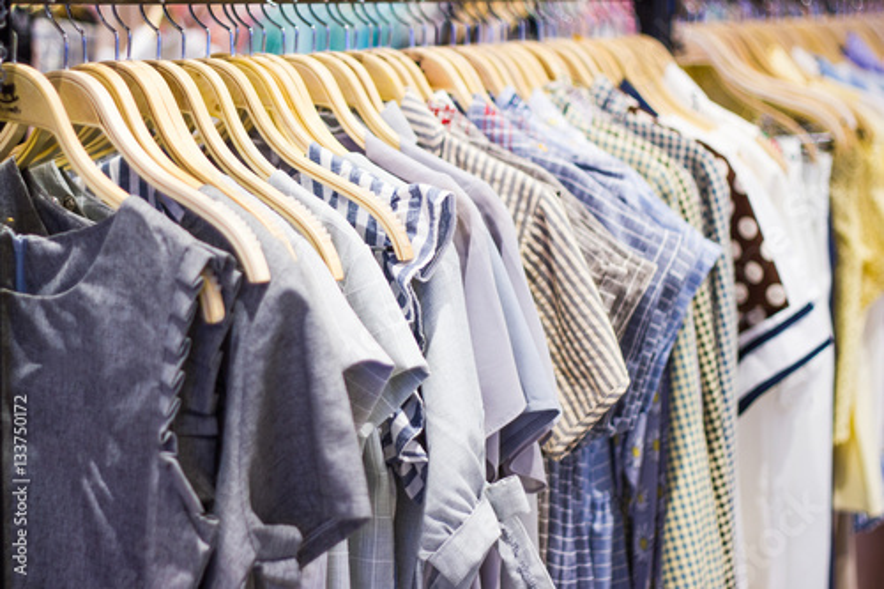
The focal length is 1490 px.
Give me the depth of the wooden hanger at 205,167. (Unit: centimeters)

about 118.9 cm

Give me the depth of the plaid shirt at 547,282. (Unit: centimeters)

about 139.5 cm

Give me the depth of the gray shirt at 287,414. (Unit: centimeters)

about 110.3 cm

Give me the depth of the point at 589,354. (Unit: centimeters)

about 137.0 cm

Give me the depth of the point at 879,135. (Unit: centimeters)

about 191.1 cm

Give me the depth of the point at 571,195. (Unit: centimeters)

about 145.5 cm

